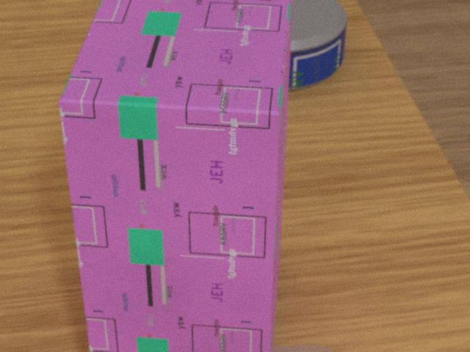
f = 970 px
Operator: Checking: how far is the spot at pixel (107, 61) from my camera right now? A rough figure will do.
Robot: It's roughly 303 mm from the lens.
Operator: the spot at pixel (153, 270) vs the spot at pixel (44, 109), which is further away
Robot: The spot at pixel (44, 109) lies farther out.
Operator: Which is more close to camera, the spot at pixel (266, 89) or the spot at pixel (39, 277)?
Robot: The spot at pixel (266, 89) is in front.
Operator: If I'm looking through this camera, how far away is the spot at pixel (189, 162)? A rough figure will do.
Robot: About 296 mm from the camera.
